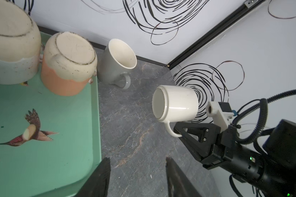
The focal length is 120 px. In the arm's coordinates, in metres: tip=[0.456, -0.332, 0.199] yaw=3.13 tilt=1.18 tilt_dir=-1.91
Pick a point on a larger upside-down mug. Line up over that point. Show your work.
Larger upside-down mug: pixel (0, 41)
Where the gripper would land: (75, 172)
Offset right in the picture: about -0.147 m
Offset up in the picture: about 0.123 m
Picture right, in the arm's axes = (cos(yaw), sin(yaw)) = (cos(3.13), sin(3.13)) = (-1.000, 0.012)
Picture up, in the arm's axes = (-sin(yaw), cos(yaw)) = (-0.012, -1.000)
Move = offset right * picture right + offset up * picture up = -0.147 * (-1.000, 0.012) + 0.123 * (-0.012, -1.000) = (0.146, -0.125) m
Target = tip + move = (0.456, -0.332) + (0.146, -0.125) = (0.602, -0.457) m
Distance to move = sqrt(0.146^2 + (-0.125)^2) = 0.192 m
Lined up before the move (within 0.02 m)? 0.192 >= 0.02, so no
